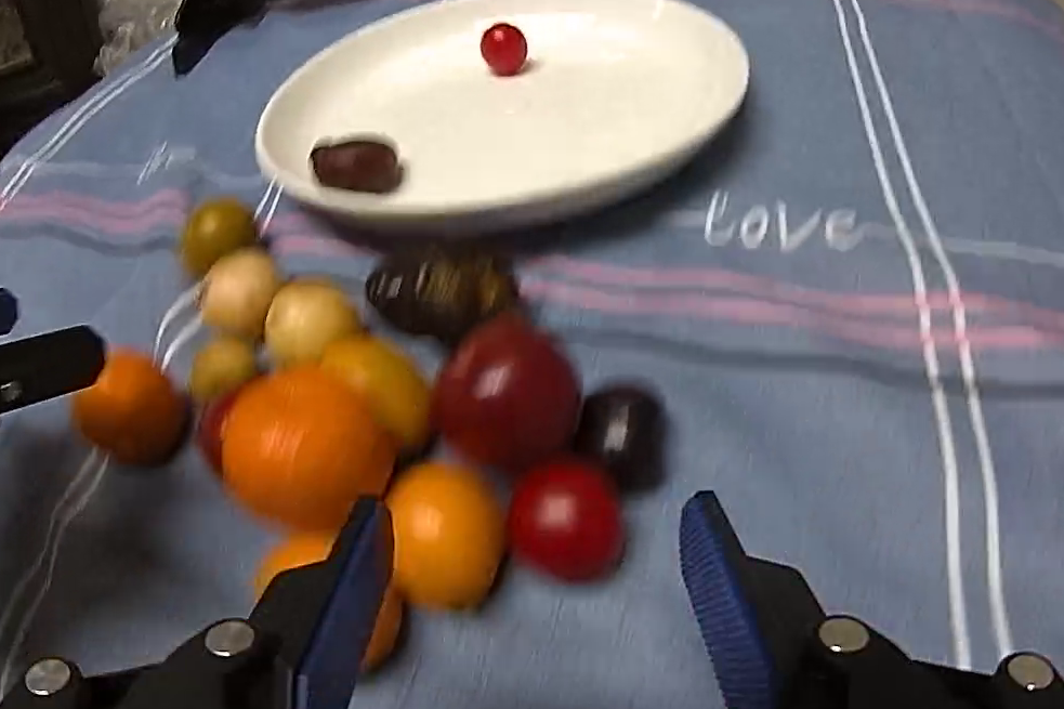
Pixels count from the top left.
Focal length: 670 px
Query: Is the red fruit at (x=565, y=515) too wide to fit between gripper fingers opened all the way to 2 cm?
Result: yes
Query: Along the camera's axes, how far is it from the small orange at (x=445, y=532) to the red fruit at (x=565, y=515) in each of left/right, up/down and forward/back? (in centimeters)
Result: 3.0 to the right, then 0.3 up, then 0.5 forward
